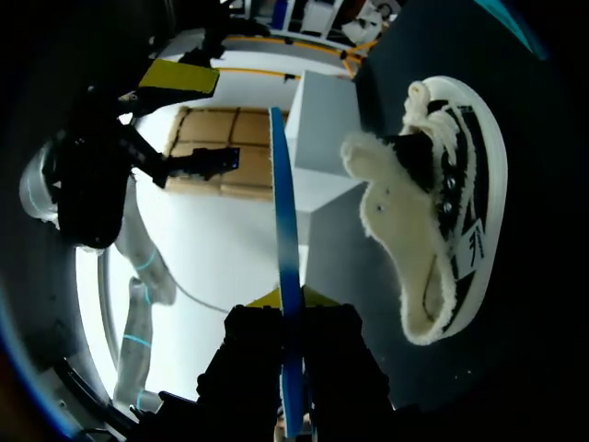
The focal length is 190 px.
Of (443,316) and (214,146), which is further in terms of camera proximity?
(214,146)

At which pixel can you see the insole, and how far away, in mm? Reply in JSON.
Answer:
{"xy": [285, 248], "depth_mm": 83}

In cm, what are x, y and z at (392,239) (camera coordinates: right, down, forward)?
(8.6, 1.9, 15.6)

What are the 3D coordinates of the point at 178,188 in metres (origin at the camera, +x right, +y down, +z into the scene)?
(-0.933, -0.244, 1.359)

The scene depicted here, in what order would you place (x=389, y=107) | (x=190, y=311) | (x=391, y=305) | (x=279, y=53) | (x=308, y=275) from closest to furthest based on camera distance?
(x=391, y=305) < (x=389, y=107) < (x=308, y=275) < (x=190, y=311) < (x=279, y=53)

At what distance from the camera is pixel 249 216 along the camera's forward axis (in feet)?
5.01

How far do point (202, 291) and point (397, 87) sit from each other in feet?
5.51

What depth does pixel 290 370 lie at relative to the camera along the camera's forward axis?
7.1 cm

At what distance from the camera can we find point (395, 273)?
0.24m

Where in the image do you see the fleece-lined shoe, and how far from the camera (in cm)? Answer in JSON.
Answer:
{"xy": [442, 213], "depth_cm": 8.7}

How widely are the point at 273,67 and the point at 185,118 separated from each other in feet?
3.55

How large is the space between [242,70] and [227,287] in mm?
1693

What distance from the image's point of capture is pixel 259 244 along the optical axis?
4.961 ft

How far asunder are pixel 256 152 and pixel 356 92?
1.16 metres

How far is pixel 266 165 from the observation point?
57.16 inches

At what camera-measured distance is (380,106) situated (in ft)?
1.00

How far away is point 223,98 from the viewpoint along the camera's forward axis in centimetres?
157.6

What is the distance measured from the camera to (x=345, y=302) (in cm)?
37.3

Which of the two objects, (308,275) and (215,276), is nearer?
(308,275)
